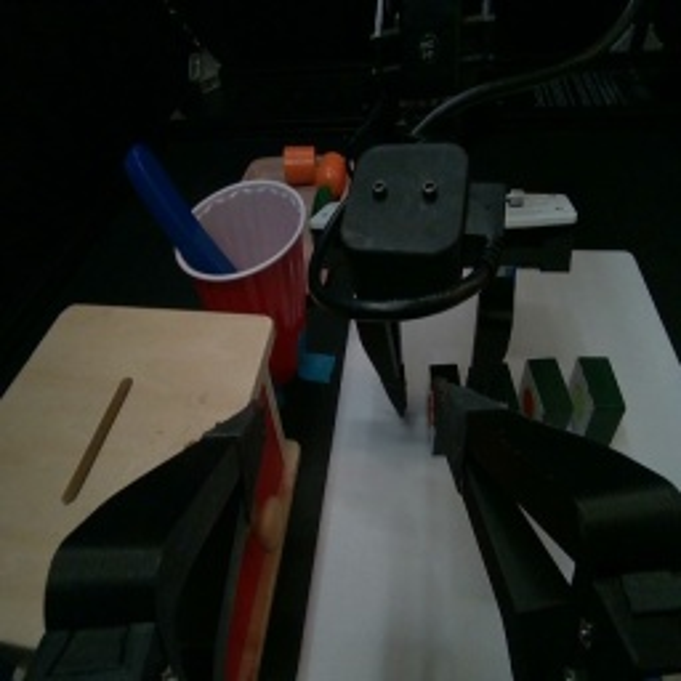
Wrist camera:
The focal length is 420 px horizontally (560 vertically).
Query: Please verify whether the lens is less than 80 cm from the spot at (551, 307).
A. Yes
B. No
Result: A
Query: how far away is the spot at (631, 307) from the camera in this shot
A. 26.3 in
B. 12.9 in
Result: B
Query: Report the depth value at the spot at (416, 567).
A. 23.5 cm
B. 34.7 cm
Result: A
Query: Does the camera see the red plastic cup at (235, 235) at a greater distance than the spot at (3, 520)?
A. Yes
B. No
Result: A
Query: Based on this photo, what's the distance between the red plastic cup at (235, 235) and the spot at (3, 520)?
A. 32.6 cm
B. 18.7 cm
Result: B
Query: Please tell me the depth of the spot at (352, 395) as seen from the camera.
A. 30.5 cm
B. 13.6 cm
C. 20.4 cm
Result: A
